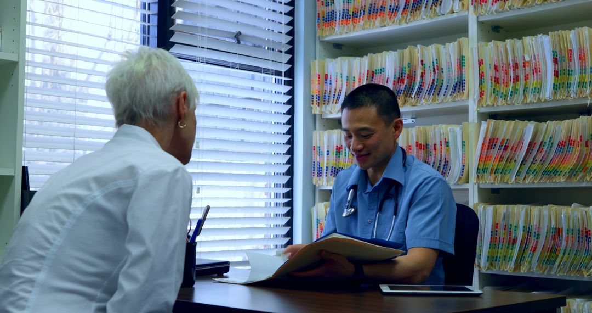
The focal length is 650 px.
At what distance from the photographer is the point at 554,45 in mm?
2703

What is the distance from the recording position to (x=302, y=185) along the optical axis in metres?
3.60

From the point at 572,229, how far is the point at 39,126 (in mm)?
2217

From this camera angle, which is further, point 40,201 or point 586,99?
point 586,99

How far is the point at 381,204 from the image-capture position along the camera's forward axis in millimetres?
2311

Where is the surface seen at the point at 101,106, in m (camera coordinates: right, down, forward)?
(-0.86, -0.22, 2.87)

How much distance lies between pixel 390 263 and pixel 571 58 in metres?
1.39

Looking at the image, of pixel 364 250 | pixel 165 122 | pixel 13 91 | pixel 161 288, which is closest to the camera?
pixel 161 288

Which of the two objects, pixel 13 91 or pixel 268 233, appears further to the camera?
pixel 268 233

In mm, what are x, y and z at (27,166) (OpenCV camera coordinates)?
(-1066, 40, 2576)

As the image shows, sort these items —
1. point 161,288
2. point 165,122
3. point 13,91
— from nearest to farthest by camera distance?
point 161,288 → point 165,122 → point 13,91

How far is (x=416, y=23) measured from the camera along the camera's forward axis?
10.6 ft

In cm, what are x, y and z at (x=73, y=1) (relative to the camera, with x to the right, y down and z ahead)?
(-96, -67, 280)

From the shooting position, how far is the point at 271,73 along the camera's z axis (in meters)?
3.65

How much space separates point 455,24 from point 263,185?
1.32 meters

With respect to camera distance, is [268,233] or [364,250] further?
[268,233]

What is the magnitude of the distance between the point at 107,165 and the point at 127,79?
0.20 meters

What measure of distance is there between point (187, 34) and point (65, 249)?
7.21ft

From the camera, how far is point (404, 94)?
322 centimetres

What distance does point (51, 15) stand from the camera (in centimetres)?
272

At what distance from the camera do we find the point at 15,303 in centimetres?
116

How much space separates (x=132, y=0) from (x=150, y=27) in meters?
0.15

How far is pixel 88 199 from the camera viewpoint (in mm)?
1159
